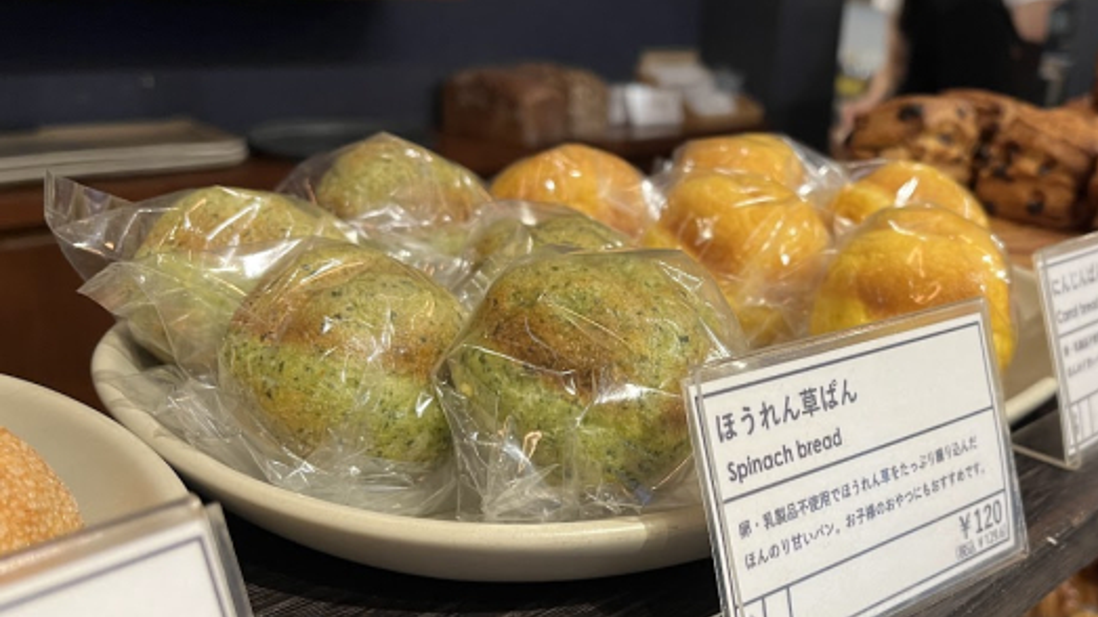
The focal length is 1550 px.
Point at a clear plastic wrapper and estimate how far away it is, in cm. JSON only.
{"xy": [580, 383], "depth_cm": 42.4}
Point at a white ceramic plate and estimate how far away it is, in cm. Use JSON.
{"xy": [488, 542], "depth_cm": 40.8}
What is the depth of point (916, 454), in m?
0.440
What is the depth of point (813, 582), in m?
0.412
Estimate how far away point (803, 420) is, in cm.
41.2
